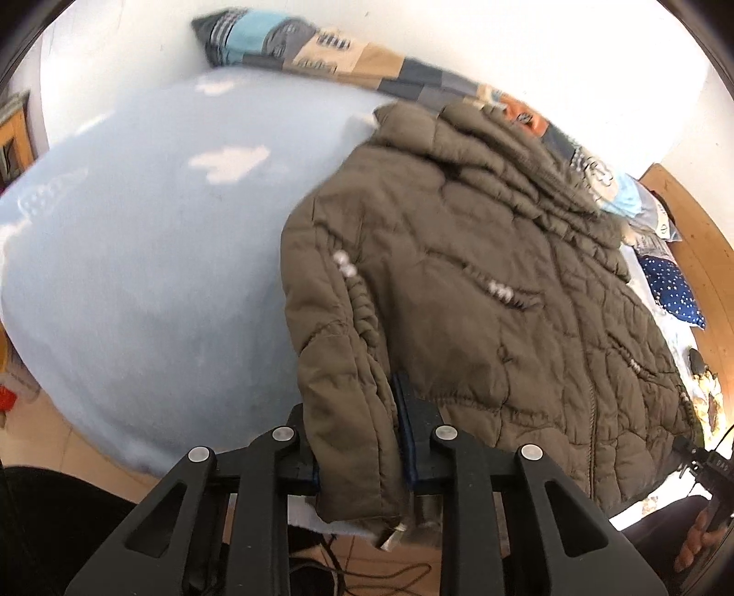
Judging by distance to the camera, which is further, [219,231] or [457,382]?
[219,231]

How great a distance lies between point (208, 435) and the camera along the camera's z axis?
5.32 inches

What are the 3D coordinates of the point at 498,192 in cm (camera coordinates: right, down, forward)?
(15.9, -13.3, 28.7)

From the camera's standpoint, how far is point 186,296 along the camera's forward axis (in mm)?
165

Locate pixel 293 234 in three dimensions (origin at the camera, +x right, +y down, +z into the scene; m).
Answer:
(-0.042, -0.043, 0.162)

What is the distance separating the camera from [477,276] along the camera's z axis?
19.4 centimetres

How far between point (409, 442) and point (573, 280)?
0.29 m

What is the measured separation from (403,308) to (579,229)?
34.6 cm

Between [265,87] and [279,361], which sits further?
[265,87]

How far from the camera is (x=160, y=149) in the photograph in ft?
0.81

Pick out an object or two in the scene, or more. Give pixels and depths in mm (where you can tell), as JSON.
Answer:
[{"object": "light blue bed", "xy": [152, 274], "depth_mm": 163}, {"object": "olive-brown quilted jacket", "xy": [482, 284], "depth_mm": 192}, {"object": "patchwork quilt", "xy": [320, 46]}]

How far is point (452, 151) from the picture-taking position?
0.925 feet

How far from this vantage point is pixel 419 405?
0.292 feet

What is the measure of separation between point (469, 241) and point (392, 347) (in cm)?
11.8

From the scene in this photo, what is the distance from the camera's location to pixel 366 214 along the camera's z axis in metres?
0.19

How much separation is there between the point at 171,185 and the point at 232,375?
0.21 meters

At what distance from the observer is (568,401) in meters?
0.16
